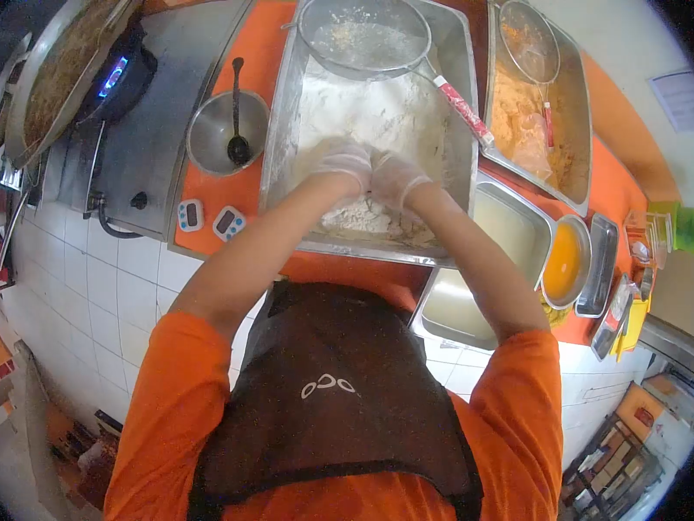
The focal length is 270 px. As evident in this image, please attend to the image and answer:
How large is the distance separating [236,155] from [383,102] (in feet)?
1.038

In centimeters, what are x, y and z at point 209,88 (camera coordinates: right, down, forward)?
(-31.0, -39.8, 45.9)

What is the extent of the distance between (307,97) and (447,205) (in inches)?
13.37

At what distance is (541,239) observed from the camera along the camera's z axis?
489 mm

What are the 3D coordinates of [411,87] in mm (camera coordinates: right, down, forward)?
(141, -355, 457)

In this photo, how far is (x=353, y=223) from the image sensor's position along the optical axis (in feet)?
1.532

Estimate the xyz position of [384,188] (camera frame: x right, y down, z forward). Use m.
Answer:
(0.058, -0.109, 0.395)

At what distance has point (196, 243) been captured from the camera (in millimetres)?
495

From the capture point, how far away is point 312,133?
0.475m

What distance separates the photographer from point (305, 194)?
12.40 inches

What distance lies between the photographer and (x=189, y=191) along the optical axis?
488 mm

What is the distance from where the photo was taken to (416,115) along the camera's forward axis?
48.3cm

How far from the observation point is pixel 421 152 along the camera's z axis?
505 mm

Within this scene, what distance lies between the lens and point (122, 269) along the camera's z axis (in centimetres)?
134.6
